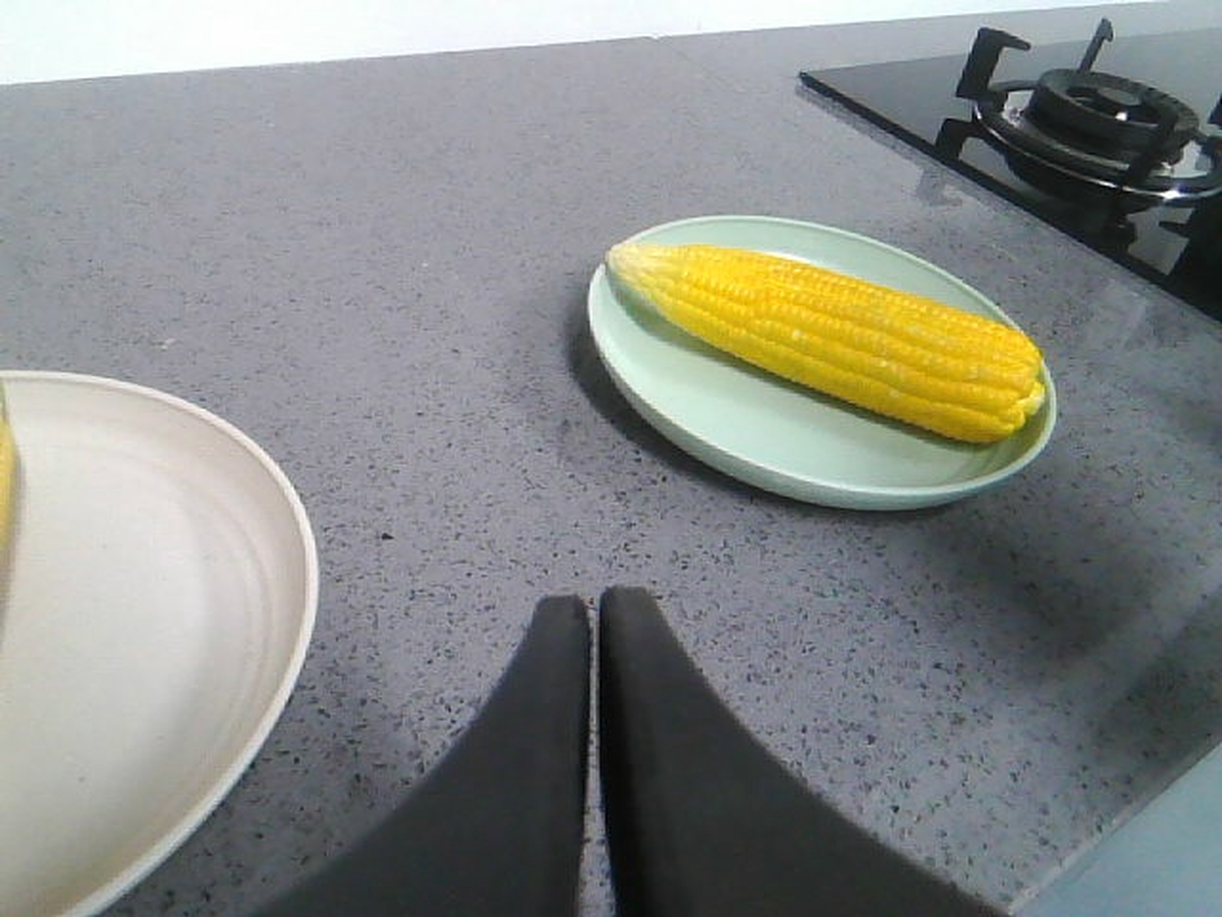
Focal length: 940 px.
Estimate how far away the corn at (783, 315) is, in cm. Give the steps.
True size ≈ 18.2 cm
Edges: (607, 257), (1042, 402)
Apparent size = √((1042 - 607)² + (402 - 257)²) = 459 px
Depth = focal length × true size / apparent size = 940 × 18.2 / 459 = 37.3 cm
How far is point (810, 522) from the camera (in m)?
0.329
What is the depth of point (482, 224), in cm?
46.6
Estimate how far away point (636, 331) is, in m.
0.391
